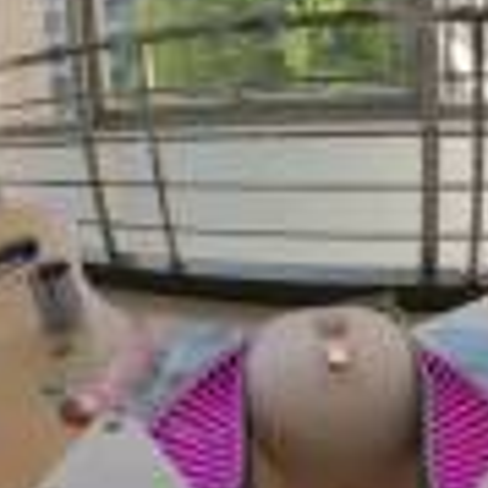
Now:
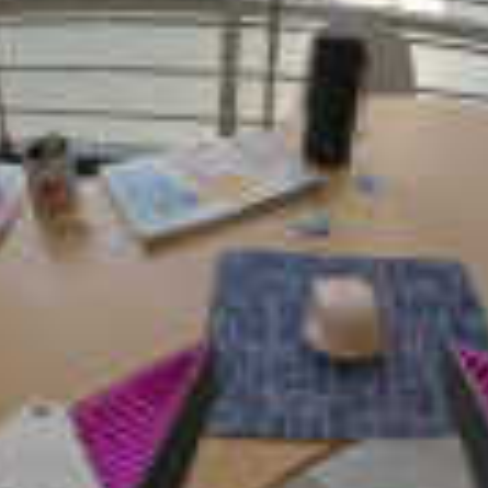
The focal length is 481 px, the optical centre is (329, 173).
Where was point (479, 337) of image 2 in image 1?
out of view
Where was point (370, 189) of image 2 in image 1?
out of view
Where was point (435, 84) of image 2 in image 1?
out of view
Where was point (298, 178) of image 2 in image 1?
out of view
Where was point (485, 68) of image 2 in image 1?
out of view
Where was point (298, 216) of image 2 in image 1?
out of view
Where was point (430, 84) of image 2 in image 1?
out of view
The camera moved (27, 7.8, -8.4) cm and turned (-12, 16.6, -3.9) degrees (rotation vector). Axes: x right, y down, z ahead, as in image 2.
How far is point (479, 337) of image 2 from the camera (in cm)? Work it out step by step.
Match in image 1: out of view, so can't triangulate
Depth ≈ 47.7 cm
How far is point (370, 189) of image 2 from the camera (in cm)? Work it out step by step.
Match in image 1: out of view, so can't triangulate
Depth ≈ 72.7 cm
